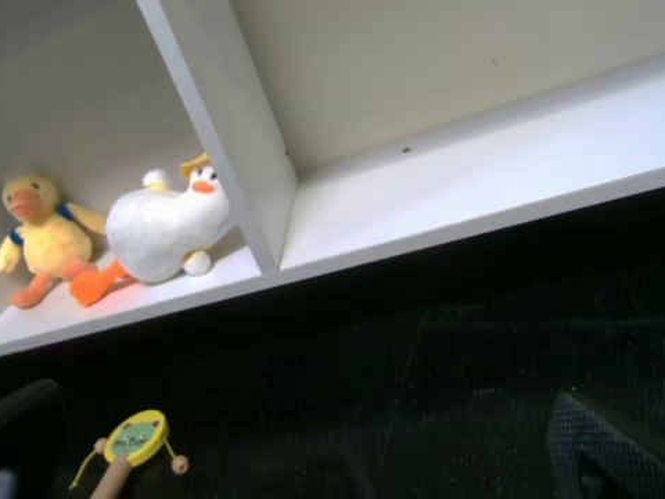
Q1. If the gripper's lateral error is its position minus the rattle's, with rightward positive in the camera view, is that error negative or positive?
(A) negative
(B) positive
A1. B

Q2. Which vertical line of a 3x3 composition grid lies closer to the rattle: left or right?
(A) right
(B) left
A2. B

Q3. From the camera's view, to sweep the yellow plush duck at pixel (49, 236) away from the gripper, do you sweep to the left?
(A) no
(B) yes
A3. B

Q4. Splitting the image down the middle, would the left piece hold less or more of the yellow plush duck than the right piece?
(A) more
(B) less
A4. A

